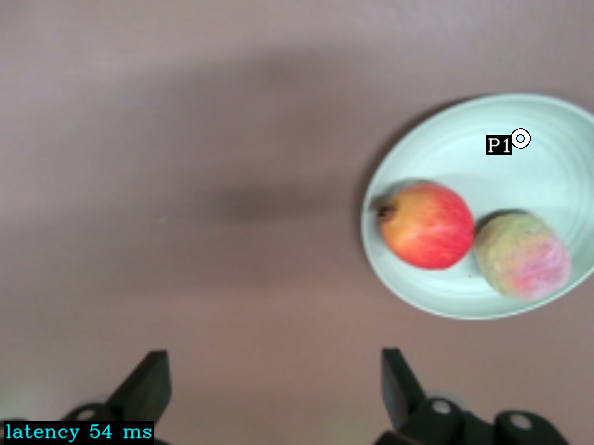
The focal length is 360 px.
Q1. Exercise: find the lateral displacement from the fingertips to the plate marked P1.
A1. My estimate is 20.6 centimeters to the right.

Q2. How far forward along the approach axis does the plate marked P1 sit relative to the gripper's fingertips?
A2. 16.1 centimeters forward.

